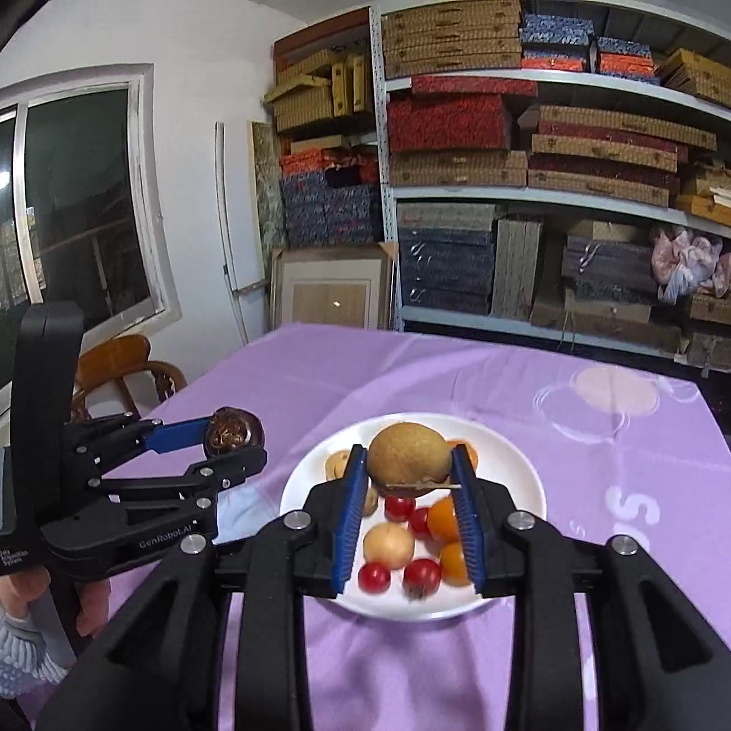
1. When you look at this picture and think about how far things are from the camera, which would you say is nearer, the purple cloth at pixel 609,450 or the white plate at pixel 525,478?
The white plate
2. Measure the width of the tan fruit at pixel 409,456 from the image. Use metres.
0.03 m
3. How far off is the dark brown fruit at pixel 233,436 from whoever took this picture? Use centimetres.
19 cm
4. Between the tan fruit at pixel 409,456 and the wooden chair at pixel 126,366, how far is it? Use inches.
45 in
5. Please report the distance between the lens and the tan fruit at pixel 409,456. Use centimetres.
11 cm
